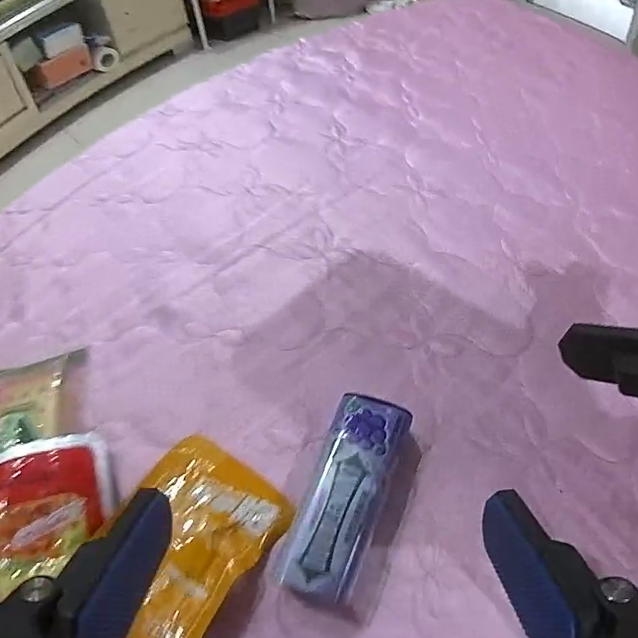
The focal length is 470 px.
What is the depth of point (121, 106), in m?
1.172
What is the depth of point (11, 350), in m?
0.225
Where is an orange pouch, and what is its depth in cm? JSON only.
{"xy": [210, 541], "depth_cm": 16.4}
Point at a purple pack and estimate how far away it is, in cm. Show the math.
Location: (348, 502)
Edge pixels: (308, 485), (381, 515)
Apparent size = √((381 − 308)² + (515 − 485)²) = 79 px
True size ≈ 2.8 cm
Depth = focal length × true size / apparent size = 470 × 2.8 / 79 = 16.7 cm
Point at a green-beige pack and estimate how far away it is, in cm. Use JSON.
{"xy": [26, 403], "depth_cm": 19.0}
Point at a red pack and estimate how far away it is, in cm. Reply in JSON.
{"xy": [41, 510], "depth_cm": 16.1}
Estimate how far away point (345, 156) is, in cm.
27.5
